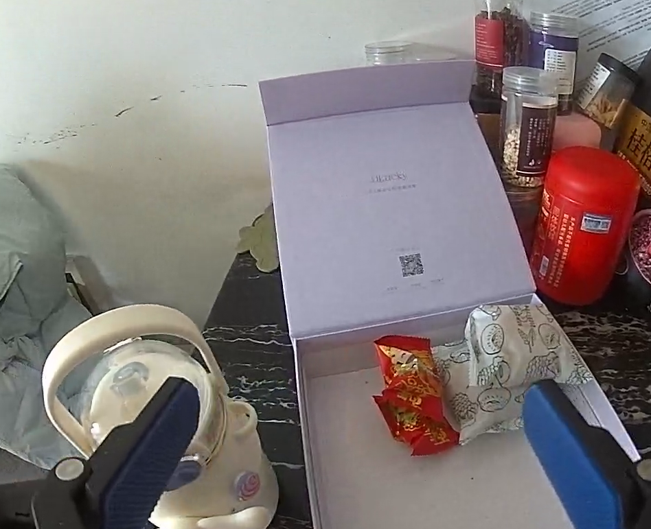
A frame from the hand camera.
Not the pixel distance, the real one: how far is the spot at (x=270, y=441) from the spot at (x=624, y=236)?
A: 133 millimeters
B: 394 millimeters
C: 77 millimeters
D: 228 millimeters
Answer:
B: 394 millimeters
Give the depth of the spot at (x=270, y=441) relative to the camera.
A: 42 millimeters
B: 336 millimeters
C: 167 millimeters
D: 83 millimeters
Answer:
B: 336 millimeters
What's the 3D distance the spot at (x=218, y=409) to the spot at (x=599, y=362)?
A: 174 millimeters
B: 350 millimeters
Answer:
B: 350 millimeters
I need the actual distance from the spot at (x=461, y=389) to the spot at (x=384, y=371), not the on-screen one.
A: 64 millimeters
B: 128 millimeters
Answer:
A: 64 millimeters
